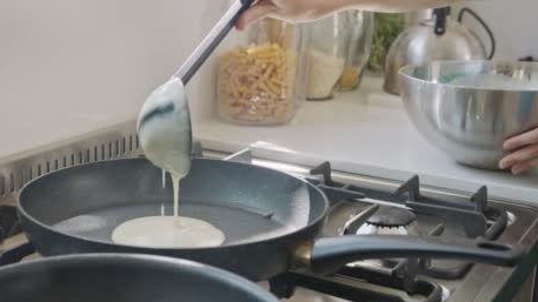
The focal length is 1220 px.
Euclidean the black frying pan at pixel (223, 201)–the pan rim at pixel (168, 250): 0.29 meters.
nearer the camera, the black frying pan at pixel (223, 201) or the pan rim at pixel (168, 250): The pan rim.
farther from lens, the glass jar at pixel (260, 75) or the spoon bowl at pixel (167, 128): The glass jar.
